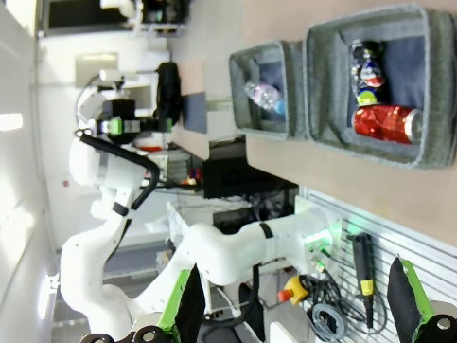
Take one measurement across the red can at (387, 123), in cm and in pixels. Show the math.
True size ≈ 5.3 cm
Endpoints: (385, 139), (390, 105)
Size in the image = √((390 − 385)² + (139 − 105)²) = 34 px
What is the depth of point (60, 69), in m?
5.176
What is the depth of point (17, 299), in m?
2.749
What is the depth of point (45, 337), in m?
3.073
